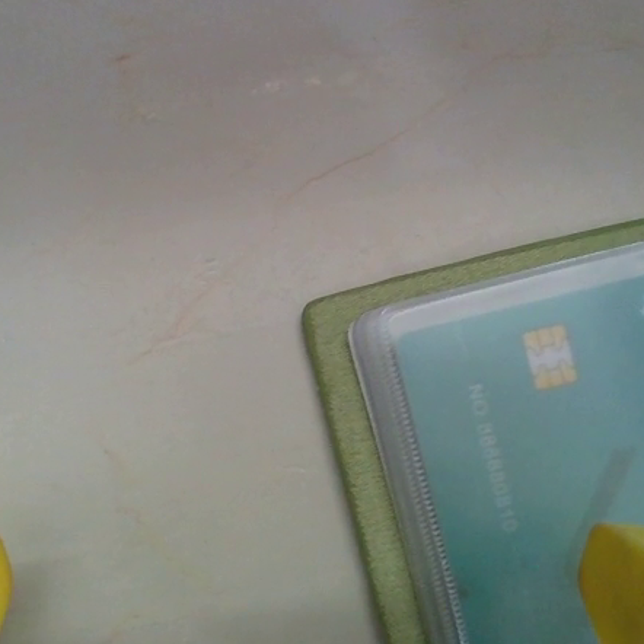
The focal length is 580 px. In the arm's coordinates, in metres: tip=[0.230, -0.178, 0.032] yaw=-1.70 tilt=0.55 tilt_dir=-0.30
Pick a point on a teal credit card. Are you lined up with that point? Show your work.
Teal credit card: at (563, 408)
Where the gripper would land: (283, 530)
Gap right in the picture ~ 0.050 m
Gap up in the picture ~ 0.023 m
Picture right, in the arm's axes = (cos(yaw), sin(yaw)) = (cos(-1.70), sin(-1.70)) = (-0.129, -0.992)
Picture up, in the arm's axes = (-sin(yaw), cos(yaw)) = (0.992, -0.129)
Move = gap right * picture right + gap up * picture up = 0.050 * (-0.129, -0.992) + 0.023 * (0.992, -0.129) = (0.016, -0.053) m
Goal = tip + move = (0.230, -0.178) + (0.016, -0.053) = (0.246, -0.231) m
Length of the move = sqrt(0.016**2 + (-0.053)**2) = 0.055 m
Lined up (within 0.02 m)? 0.055 >= 0.02, so no
